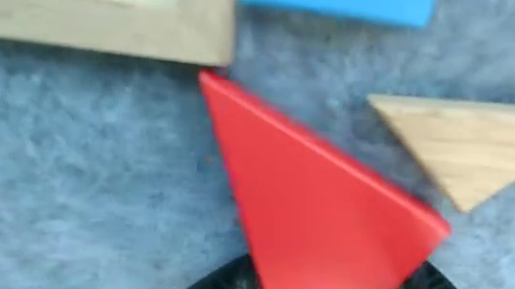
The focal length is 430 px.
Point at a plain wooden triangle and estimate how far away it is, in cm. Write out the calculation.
Position in the image: (480, 144)
Opposite edges: (466, 212), (475, 101)
Size in the image = √((475 − 466)² + (212 − 101)²) = 111 px
Actual size ≈ 2.4 cm
Depth = focal length × actual size ÷ size in the image = 430 × 2.4 ÷ 111 = 9.3 cm
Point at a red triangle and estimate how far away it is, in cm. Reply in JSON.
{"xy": [317, 235], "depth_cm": 9.8}
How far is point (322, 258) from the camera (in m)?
0.10
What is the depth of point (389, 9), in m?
0.07
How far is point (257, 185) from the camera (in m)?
0.09
